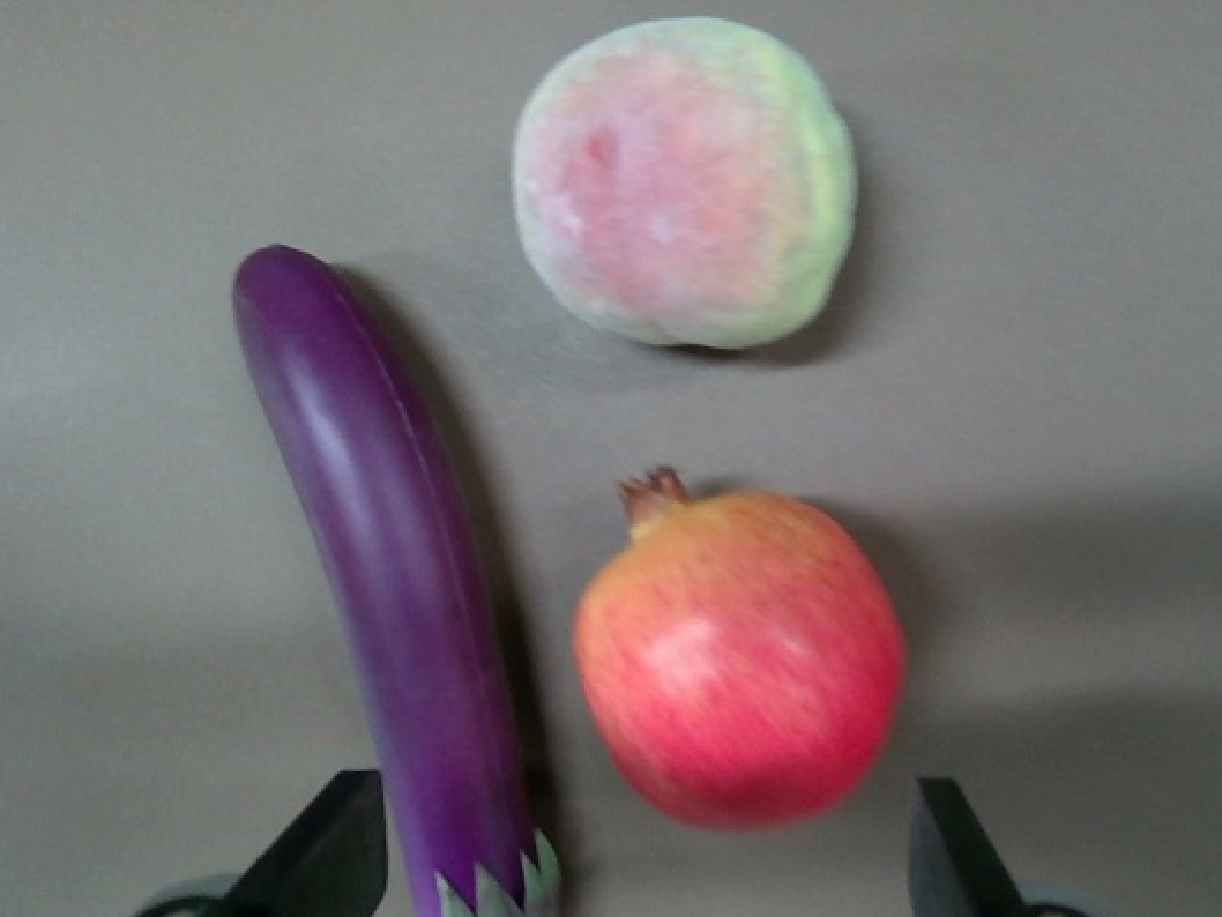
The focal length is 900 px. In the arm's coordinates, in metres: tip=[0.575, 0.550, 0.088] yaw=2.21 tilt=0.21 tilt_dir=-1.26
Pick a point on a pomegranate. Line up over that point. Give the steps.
Pomegranate: at (740, 659)
Where the gripper would land: (678, 760)
Gap right in the picture ≈ 0.013 m
Gap up in the picture ≈ 0.022 m
Picture right, in the arm's axes = (cos(yaw), sin(yaw)) = (cos(2.21), sin(2.21)) = (-0.597, 0.803)
Picture up, in the arm's axes = (-sin(yaw), cos(yaw)) = (-0.803, -0.597)
Move = gap right * picture right + gap up * picture up = 0.013 * (-0.597, 0.803) + 0.022 * (-0.803, -0.597) = (-0.025, -0.003) m
Goal = tip + move = (0.575, 0.550) + (-0.025, -0.003) = (0.550, 0.547) m
Distance to move = sqrt((-0.025)^2 + (-0.003)^2) = 0.025 m
Lined up to begin with (within 0.02 m)? 0.025 >= 0.02, so no
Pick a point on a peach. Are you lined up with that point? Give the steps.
Peach: at (687, 181)
Where the gripper would land: (678, 760)
Gap right in the picture ≈ 0.003 m
Gap up in the picture ≈ 0.116 m
Picture right, in the arm's axes = (cos(yaw), sin(yaw)) = (cos(2.21), sin(2.21)) = (-0.597, 0.803)
Picture up, in the arm's axes = (-sin(yaw), cos(yaw)) = (-0.803, -0.597)
Move = gap right * picture right + gap up * picture up = 0.003 * (-0.597, 0.803) + 0.116 * (-0.803, -0.597) = (-0.095, -0.067) m
Goal = tip + move = (0.575, 0.550) + (-0.095, -0.067) = (0.480, 0.483) m
Distance to move = sqrt((-0.095)^2 + (-0.067)^2) = 0.116 m
Lined up (within 0.02 m)? 0.116 >= 0.02, so no
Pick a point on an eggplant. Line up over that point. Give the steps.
Eggplant: at (386, 629)
Where the gripper would land: (678, 760)
Gap right in the picture ≈ -0.083 m
Gap up in the picture ≈ 0.017 m
Picture right, in the arm's axes = (cos(yaw), sin(yaw)) = (cos(2.21), sin(2.21)) = (-0.597, 0.803)
Picture up, in the arm's axes = (-sin(yaw), cos(yaw)) = (-0.803, -0.597)
Move = gap right * picture right + gap up * picture up = -0.083 * (-0.597, 0.803) + 0.017 * (-0.803, -0.597) = (0.036, -0.077) m
Goal = tip + move = (0.575, 0.550) + (0.036, -0.077) = (0.611, 0.473) m
Distance to move = sqrt(0.036^2 + (-0.077)^2) = 0.085 m
Lined up to begin with (within 0.02 m)? 0.085 >= 0.02, so no
